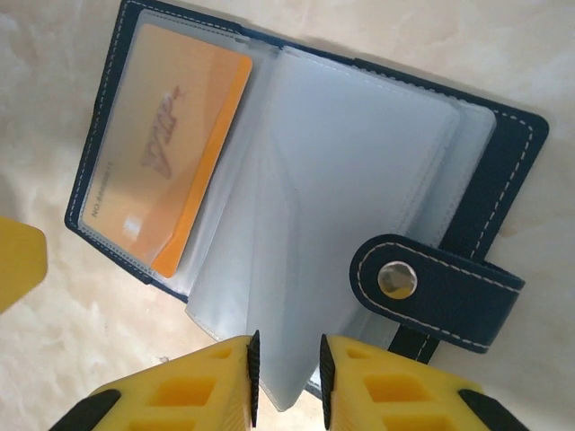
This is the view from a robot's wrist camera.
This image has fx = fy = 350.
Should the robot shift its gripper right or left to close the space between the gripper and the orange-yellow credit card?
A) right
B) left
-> B
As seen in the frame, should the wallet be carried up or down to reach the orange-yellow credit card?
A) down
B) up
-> B
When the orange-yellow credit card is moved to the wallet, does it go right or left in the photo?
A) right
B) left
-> A
